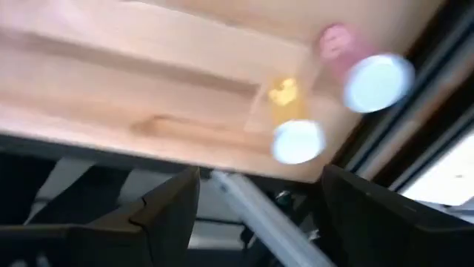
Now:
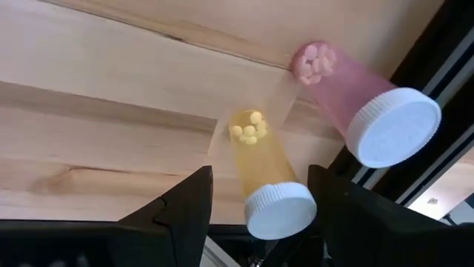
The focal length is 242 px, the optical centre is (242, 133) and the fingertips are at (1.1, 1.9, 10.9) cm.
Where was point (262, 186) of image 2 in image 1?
[285, 122]
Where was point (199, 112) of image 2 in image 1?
[246, 78]
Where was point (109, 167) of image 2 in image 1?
[179, 116]
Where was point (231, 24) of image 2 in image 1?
[271, 13]
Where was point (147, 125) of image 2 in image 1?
[207, 87]
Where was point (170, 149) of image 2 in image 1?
[223, 106]
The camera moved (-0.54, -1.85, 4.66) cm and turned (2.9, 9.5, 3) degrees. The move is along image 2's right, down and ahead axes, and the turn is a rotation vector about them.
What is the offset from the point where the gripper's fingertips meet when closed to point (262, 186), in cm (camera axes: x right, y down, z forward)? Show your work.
In image 1: (285, 122)
Lens distortion: small
Corrected for the turn = (285, 122) rotated by (-2.9, -9.5, -3) degrees = (244, 133)
Disparity in y = 133 - 186 = -53 px
Pixels from centre = 133 - 133 = 0 px
Depth = (focal length * move down - pixels from centre * move ahead) / disparity = (242 * (-1.85) - 0 * 4.66) / (-53) = (-447.7 - 0) / (-53) = -447.7 / (-53) = 8.4 cm
Right of the camera = (x - centre x) * depth / focal length = (262 - 242) * 8.4 / 242 = 0.7 cm
Down from the camera = (y - centre y) * depth / focal length = (186 - 133) * 8.4 / 242 = 1.8 cm
Offset = (right, down, depth) - fingertips = (0.7, 1.8, 8.4) - (1.1, 1.9, 10.9) = (-0.4, -0.1, -2.5) cm
Between the fingers? yes
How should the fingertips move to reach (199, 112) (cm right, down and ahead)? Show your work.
In image 1: (246, 78)
Lens distortion: small
Corrected for the turn = (246, 78) rotated by (-2.9, -9.5, -3) degrees = (203, 91)
Disparity in y = 91 - 112 = -21 px
Pixels from centre = 91 - 133 = -42 px
Depth = (focal length * move down - pixels from centre * move ahead) / disparity = (242 * (-1.85) - (-42) * 4.66) / (-21) = (-447.7 - (-195.72)) / (-21) = -251.98 / (-21) = 12.0 cm
Right of the camera = (x - centre x) * depth / focal length = (199 - 242) * 12.0 / 242 = -2.1 cm
Down from the camera = (y - centre y) * depth / focal length = (112 - 133) * 12.0 / 242 = -1.0 cm
Offset = (right, down, depth) - fingertips = (-2.1, -1.0, 12.0) - (1.1, 1.9, 10.9) = (-3.2, -2.9, 1.1) cm
Between the fingers? no
